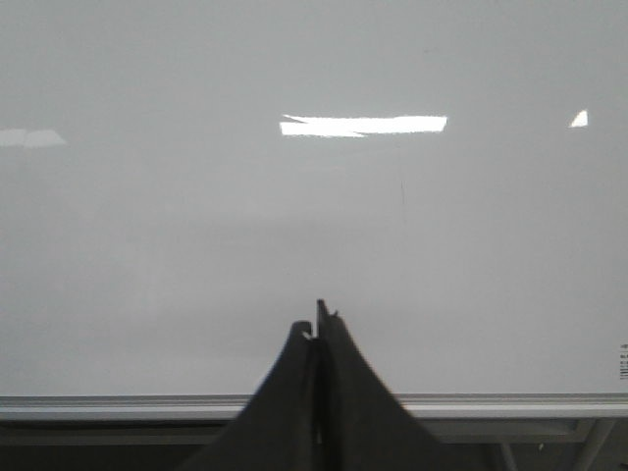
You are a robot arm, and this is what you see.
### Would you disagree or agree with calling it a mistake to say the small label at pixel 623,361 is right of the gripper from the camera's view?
Disagree

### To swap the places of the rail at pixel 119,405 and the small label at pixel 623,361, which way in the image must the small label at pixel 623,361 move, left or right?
Left

